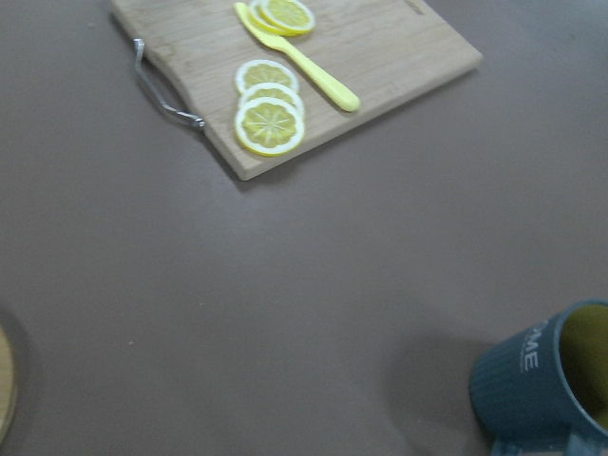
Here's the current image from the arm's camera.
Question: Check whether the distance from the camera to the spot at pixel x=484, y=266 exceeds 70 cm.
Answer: No

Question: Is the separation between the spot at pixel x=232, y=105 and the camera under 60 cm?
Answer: Yes

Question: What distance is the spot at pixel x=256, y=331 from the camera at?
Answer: 31.1 cm

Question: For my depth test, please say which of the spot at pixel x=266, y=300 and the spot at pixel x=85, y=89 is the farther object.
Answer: The spot at pixel x=85, y=89

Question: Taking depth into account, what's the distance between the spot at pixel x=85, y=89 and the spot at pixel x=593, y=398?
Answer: 45.8 cm

